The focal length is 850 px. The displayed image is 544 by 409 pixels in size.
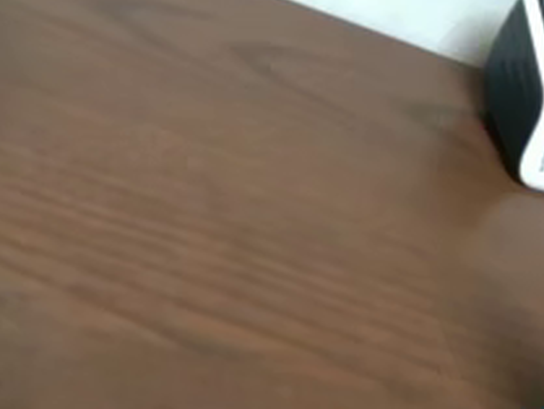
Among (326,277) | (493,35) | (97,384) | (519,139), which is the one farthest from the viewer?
(493,35)

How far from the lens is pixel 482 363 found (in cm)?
37.2

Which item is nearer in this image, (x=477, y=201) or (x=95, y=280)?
(x=95, y=280)

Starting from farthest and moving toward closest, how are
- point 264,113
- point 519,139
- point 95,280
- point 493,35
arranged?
point 493,35
point 519,139
point 264,113
point 95,280

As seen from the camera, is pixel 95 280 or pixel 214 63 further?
pixel 214 63

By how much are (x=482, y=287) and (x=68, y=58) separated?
24.1 centimetres

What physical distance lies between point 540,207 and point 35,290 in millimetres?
311

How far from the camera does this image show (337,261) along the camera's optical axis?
1.296 ft

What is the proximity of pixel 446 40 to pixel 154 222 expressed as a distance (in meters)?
0.334

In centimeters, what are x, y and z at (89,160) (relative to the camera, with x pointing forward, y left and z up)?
(39.3, 8.0, 1.9)

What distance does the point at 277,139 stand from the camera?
1.506 ft

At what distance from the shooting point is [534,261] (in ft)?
1.487

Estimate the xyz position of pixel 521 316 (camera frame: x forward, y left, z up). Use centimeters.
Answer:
(41.0, -12.5, -5.6)

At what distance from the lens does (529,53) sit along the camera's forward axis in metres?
0.513

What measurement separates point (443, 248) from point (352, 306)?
83mm

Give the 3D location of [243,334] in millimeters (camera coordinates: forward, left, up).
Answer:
(338, 11, -52)

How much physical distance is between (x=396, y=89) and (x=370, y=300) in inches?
8.51

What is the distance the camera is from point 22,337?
0.303 metres

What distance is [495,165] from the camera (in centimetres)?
52.5

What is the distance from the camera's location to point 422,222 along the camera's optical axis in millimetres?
446

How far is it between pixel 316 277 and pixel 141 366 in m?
0.101

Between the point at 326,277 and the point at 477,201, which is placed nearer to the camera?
the point at 326,277

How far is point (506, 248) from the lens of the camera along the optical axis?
45.4cm
